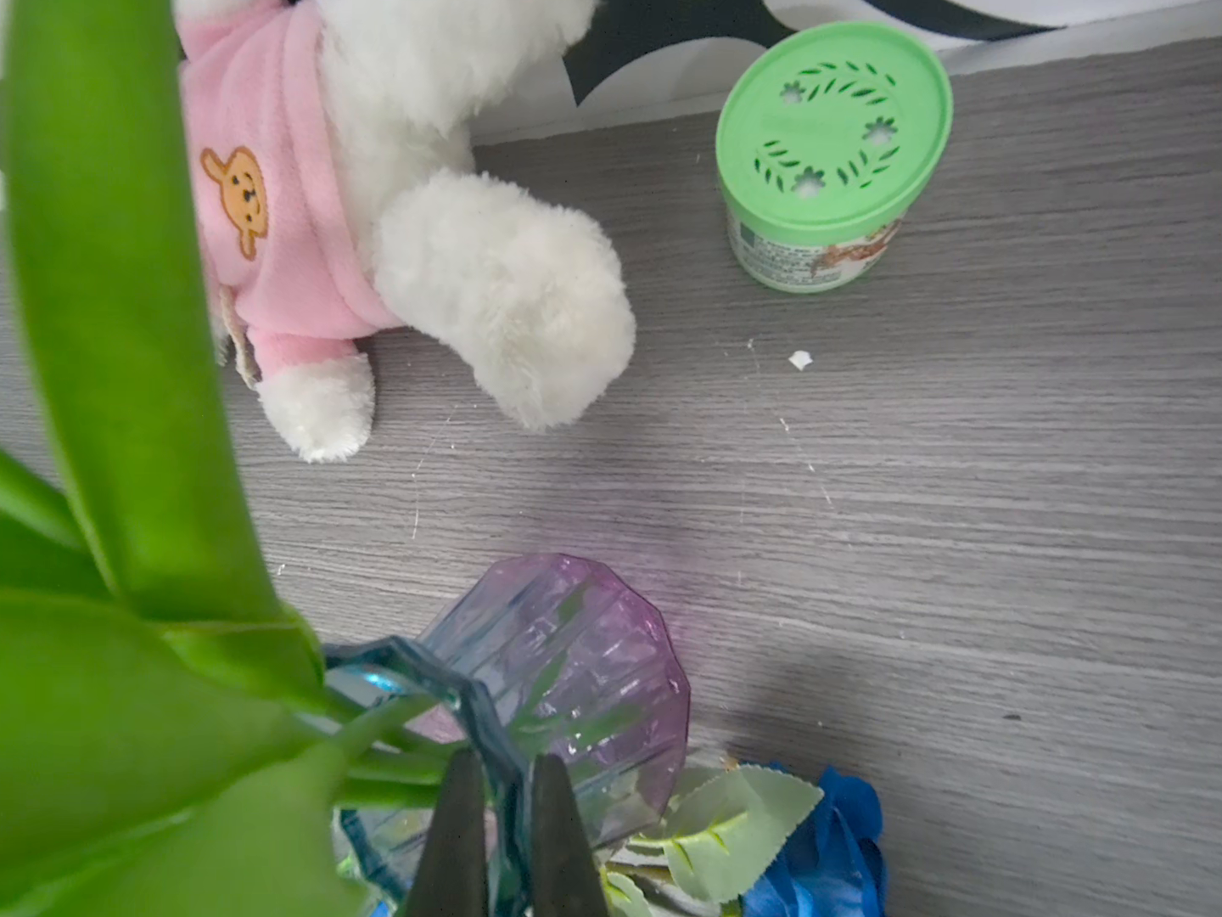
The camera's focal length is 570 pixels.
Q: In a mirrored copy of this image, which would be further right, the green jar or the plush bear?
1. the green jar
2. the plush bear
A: 2
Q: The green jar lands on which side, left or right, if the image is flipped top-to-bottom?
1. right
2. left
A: 1
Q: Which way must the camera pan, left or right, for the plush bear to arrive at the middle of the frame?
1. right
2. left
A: 2
